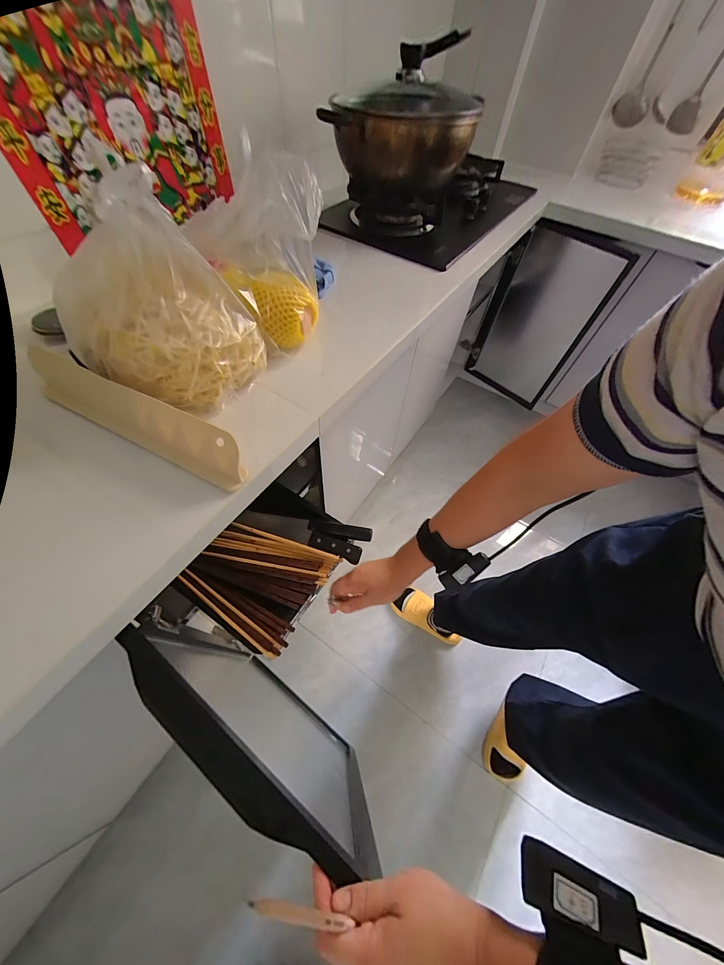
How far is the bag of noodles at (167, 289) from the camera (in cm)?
37.4
